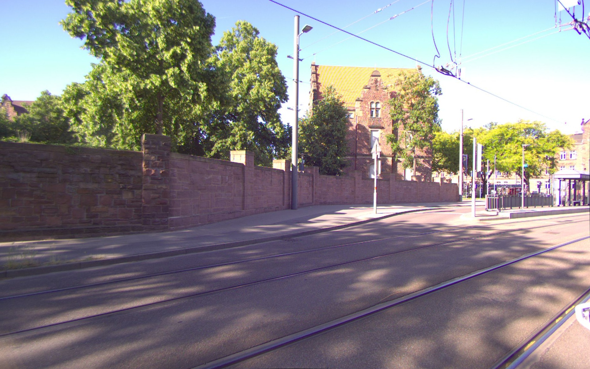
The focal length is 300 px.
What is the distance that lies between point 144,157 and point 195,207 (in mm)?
2334

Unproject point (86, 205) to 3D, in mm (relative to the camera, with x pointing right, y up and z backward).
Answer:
(-5627, -483, -8071)

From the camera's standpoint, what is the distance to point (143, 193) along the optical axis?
8.75 metres

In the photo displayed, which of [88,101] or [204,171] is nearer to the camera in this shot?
[204,171]

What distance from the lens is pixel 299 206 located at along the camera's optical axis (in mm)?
17687

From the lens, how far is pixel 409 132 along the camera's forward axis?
146 feet

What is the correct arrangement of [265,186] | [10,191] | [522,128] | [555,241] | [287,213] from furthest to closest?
[522,128] → [265,186] → [287,213] → [555,241] → [10,191]

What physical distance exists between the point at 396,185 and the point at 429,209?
8.55 metres

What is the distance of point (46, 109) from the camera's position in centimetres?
6076

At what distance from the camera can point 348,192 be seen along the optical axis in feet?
78.5

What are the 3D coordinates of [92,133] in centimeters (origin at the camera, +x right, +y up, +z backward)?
(-992, 249, -1469)

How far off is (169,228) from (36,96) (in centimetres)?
7171

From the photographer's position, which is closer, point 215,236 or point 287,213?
point 215,236

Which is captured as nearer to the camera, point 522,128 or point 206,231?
point 206,231

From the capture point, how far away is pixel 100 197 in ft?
27.0

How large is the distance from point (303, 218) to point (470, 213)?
31.0 ft

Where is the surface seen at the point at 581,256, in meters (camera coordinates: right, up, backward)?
(6.51, -1.53, -6.92)

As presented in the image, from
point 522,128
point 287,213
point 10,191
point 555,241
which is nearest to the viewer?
point 10,191

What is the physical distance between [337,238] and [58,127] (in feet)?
252

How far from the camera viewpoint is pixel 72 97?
54.7 ft

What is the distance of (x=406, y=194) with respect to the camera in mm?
29645

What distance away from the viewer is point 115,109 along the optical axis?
14.8m

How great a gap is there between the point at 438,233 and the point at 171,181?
885cm
